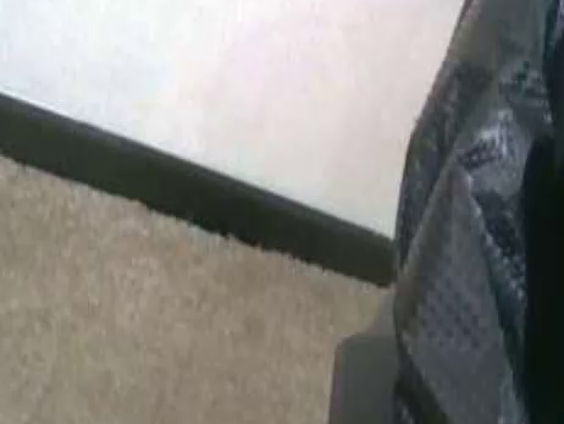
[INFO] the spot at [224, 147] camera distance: 22.0 inches.
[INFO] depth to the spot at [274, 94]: 20.4 inches.
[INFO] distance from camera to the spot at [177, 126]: 21.7 inches.
